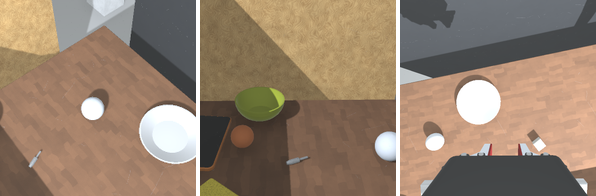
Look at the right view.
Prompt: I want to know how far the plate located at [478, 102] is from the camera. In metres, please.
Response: That's 0.467 m.

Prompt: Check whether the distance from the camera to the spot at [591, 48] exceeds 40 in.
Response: no

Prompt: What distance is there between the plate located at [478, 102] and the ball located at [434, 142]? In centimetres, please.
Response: Roughly 17.6 cm in a straight line.

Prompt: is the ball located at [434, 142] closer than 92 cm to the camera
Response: yes

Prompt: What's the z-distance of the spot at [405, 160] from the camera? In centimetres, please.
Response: About 48.9 cm from the camera.

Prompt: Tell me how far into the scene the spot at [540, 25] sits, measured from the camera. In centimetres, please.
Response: Its depth is about 51.0 cm.

